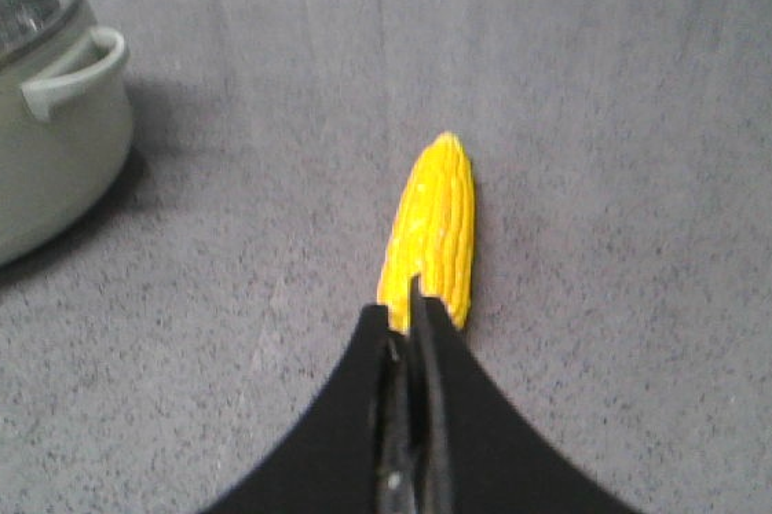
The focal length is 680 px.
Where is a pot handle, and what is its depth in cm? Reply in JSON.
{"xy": [73, 74], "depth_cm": 38.3}
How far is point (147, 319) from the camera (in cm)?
40.1
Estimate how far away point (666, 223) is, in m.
0.452
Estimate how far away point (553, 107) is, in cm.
56.2
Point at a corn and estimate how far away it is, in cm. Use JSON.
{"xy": [434, 226], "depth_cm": 38.8}
